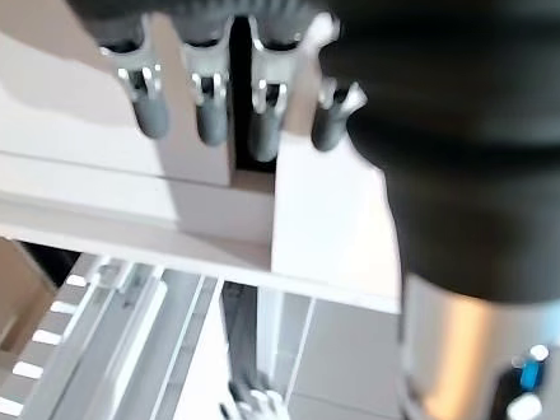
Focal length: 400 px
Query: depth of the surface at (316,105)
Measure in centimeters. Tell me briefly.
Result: In this image, the depth of the surface at (316,105) is roughly 16 centimeters.
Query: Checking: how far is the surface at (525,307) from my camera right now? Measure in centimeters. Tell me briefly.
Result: The camera sees the surface at (525,307) at a depth of 7 centimeters.
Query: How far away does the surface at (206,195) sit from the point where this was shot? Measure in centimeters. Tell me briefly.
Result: The surface at (206,195) appears at a camera distance of 24 centimeters.
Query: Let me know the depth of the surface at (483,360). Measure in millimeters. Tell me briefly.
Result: The range from the camera to the surface at (483,360) is 86 millimeters.
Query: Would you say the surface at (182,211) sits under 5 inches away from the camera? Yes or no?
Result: No.
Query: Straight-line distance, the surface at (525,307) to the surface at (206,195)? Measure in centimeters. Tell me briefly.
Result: The surface at (525,307) and the surface at (206,195) sit about 19 centimeters from each other.
